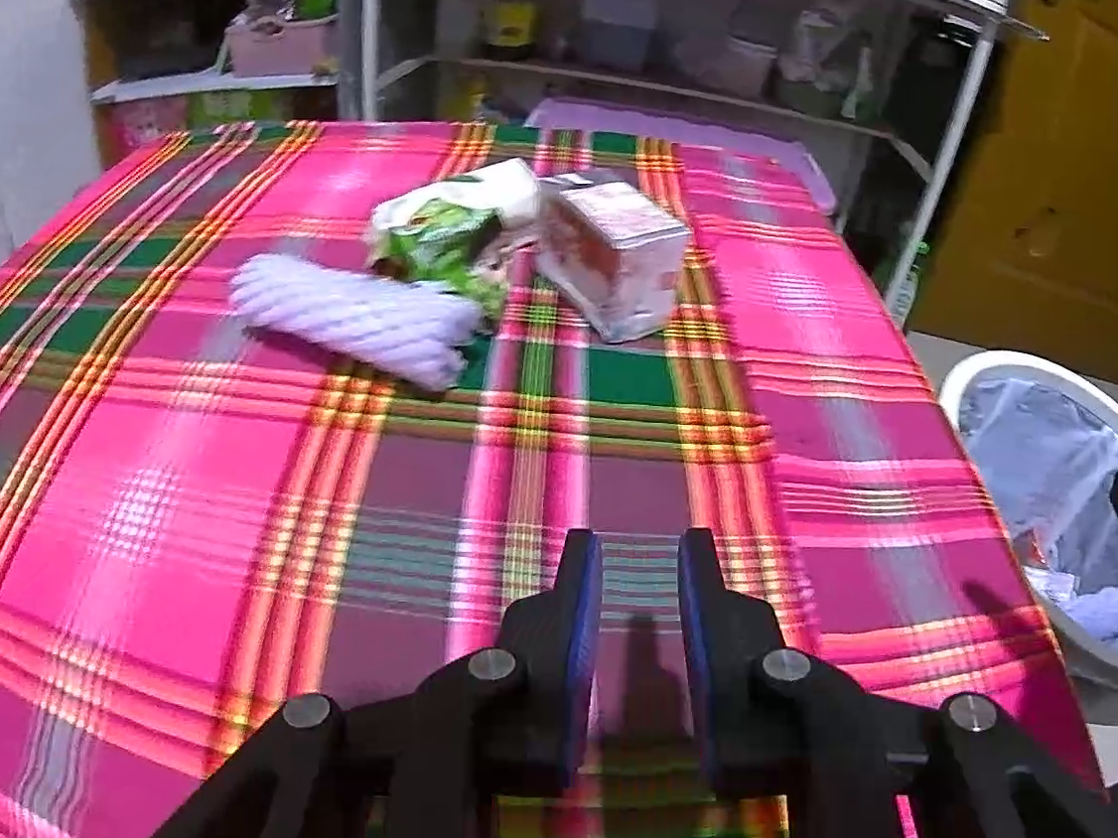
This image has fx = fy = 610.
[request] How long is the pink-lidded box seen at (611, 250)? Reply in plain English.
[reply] Approximately 8.4 cm.
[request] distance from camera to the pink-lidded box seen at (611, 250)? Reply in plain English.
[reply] The depth is 23.7 cm.
